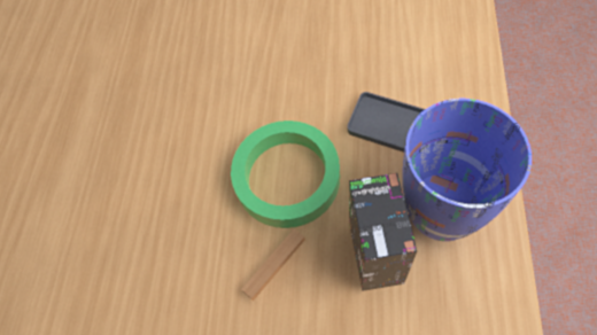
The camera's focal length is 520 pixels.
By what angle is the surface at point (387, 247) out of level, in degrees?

approximately 0°

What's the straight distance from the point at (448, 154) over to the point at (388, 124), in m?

approximately 0.079 m

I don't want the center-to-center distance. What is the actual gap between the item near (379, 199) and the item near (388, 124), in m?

approximately 0.069 m

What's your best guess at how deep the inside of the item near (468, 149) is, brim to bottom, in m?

approximately 0.113 m

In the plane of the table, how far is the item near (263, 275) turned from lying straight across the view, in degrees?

approximately 50°

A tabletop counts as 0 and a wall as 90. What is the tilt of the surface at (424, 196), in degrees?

approximately 89°

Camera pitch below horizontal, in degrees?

approximately 64°

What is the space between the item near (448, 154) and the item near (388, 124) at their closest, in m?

approximately 0.020 m

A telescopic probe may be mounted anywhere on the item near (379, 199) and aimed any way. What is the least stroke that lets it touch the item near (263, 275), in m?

approximately 0.042 m

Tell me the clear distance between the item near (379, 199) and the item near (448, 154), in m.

approximately 0.006 m

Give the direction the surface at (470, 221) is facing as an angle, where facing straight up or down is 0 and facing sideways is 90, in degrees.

approximately 87°

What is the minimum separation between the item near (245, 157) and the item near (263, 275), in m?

approximately 0.004 m

